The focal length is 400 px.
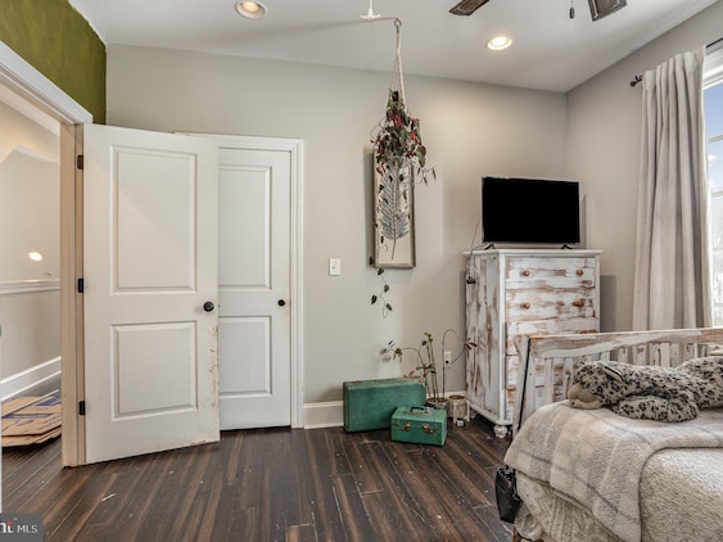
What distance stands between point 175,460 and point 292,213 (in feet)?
5.60

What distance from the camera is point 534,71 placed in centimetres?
301

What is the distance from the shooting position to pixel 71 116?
223 cm

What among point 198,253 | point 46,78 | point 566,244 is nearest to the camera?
point 46,78

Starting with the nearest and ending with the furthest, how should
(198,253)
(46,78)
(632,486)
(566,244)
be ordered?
(632,486), (46,78), (198,253), (566,244)

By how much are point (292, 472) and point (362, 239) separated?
1.60m

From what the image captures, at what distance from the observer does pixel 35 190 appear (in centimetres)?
407

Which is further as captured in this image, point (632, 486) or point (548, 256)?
point (548, 256)

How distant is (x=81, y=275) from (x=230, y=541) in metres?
1.68

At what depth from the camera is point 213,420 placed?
2.62 meters

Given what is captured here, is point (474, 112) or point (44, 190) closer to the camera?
point (474, 112)

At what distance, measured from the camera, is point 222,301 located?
278 centimetres

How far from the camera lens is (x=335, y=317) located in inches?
117

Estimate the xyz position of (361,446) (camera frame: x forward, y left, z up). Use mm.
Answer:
(2576, 0, -1121)

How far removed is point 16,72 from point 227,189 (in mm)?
1218

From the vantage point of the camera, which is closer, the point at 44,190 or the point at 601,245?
the point at 601,245

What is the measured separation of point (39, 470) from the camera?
2.29 metres

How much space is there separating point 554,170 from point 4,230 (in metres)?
4.94

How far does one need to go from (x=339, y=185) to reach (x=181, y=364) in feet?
5.29

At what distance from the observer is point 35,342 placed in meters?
3.97

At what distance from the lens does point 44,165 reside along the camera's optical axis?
164 inches

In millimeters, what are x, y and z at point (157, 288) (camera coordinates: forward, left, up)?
(2499, 1258, -107)

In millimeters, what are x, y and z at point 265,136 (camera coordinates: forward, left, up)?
(2852, 679, 946)
